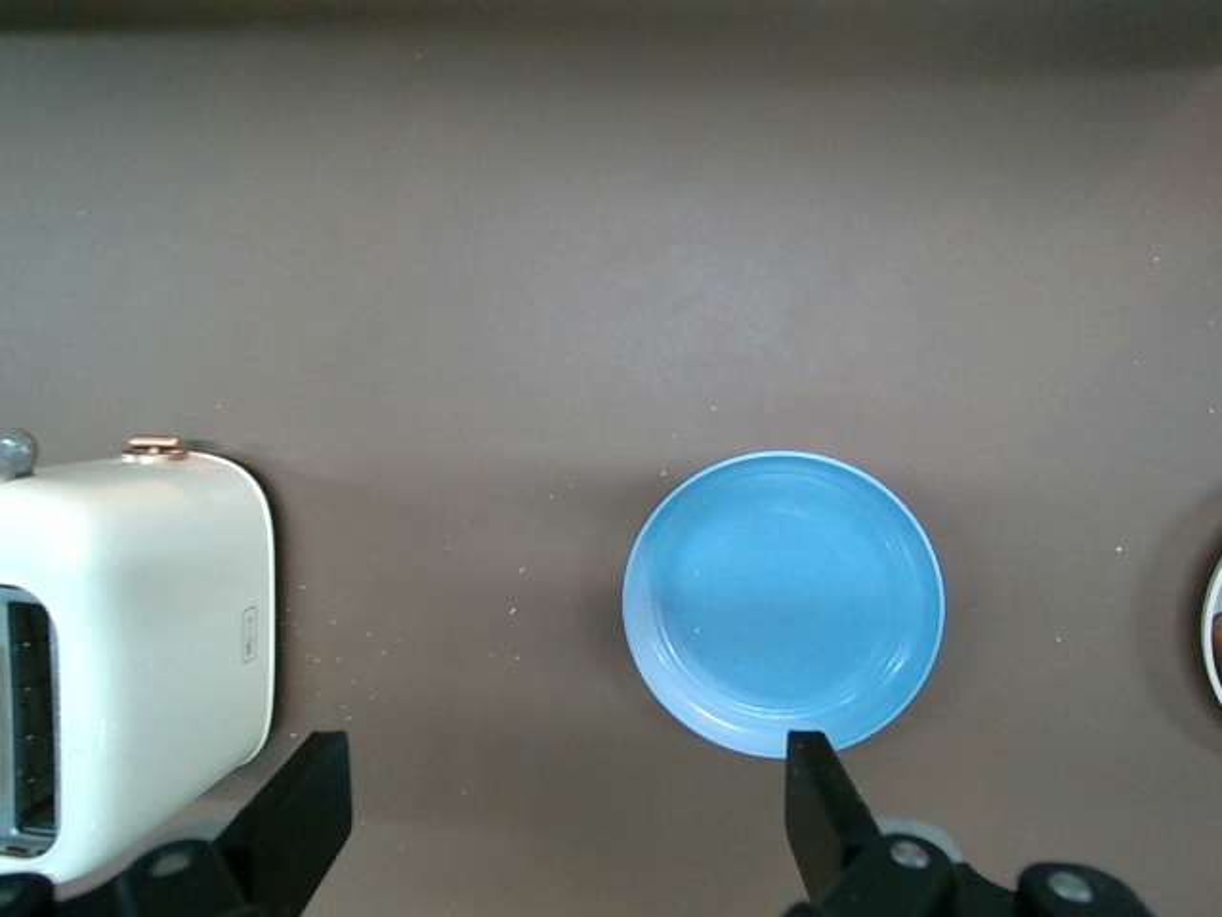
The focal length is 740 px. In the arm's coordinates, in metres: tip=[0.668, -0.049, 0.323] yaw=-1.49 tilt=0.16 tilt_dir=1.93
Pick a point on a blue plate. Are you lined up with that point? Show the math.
Blue plate: at (787, 602)
Where the gripper would land: (676, 500)
Gap right in the picture ≈ 0.071 m
Gap up in the picture ≈ -0.069 m
Picture right, in the arm's axes = (cos(yaw), sin(yaw)) = (cos(-1.49), sin(-1.49)) = (0.081, -0.997)
Picture up, in the arm's axes = (-sin(yaw), cos(yaw)) = (0.997, 0.081)
Move = gap right * picture right + gap up * picture up = 0.071 * (0.081, -0.997) + (-0.069) * (0.997, 0.081) = (-0.063, -0.076) m
New position = tip + move = (0.668, -0.049) + (-0.063, -0.076) = (0.605, -0.125) m
Length of the move = sqrt((-0.063)^2 + (-0.076)^2) = 0.099 m
Lined up (within 0.02 m)? 0.099 >= 0.02, so no
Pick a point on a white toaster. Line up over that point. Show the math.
White toaster: at (138, 568)
Where the gripper would land: (676, 500)
Gap right in the picture ≈ -0.284 m
Gap up in the picture ≈ -0.019 m
Picture right, in the arm's axes = (cos(yaw), sin(yaw)) = (cos(-1.49), sin(-1.49)) = (0.081, -0.997)
Picture up, in the arm's axes = (-sin(yaw), cos(yaw)) = (0.997, 0.081)
Move = gap right * picture right + gap up * picture up = -0.284 * (0.081, -0.997) + (-0.019) * (0.997, 0.081) = (-0.042, 0.282) m
New position = tip + move = (0.668, -0.049) + (-0.042, 0.282) = (0.626, 0.233) m
Length of the move = sqrt((-0.042)^2 + 0.282^2) = 0.285 m
Lined up before moving (within 0.02 m)? 0.285 >= 0.02, so no
